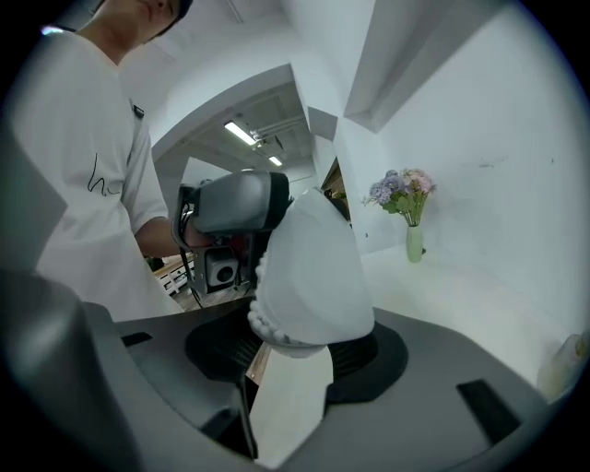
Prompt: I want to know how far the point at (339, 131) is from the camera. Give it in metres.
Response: 0.74 metres

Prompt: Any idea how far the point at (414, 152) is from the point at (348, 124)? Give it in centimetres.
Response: 42 centimetres

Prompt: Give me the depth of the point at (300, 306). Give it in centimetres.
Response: 6 centimetres

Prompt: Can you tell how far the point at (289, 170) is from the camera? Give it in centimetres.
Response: 485 centimetres

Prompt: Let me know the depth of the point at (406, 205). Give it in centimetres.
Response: 33 centimetres

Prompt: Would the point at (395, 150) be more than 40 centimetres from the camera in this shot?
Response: Yes

